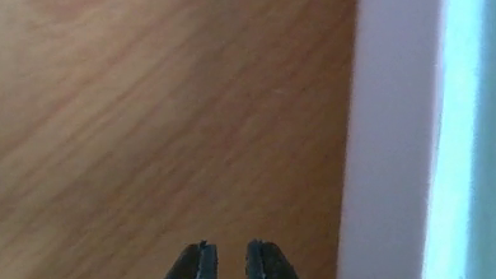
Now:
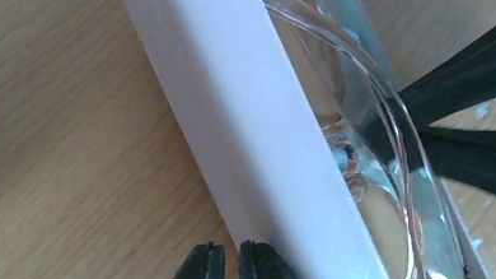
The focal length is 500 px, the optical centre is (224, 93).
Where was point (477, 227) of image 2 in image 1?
out of view
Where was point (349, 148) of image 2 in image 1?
out of view
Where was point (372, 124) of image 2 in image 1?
out of view
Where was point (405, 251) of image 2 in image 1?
out of view
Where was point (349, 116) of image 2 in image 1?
out of view
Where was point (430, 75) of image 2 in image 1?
moved
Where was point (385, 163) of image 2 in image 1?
out of view
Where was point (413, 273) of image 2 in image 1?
out of view
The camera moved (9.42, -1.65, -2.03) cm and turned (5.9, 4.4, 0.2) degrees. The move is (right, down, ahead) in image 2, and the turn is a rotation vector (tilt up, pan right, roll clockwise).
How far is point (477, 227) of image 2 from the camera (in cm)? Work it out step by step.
In image 1: out of view, so can't triangulate
Estimated depth ≈ 20.2 cm
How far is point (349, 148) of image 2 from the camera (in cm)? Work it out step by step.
In image 1: out of view, so can't triangulate
Estimated depth ≈ 17.7 cm
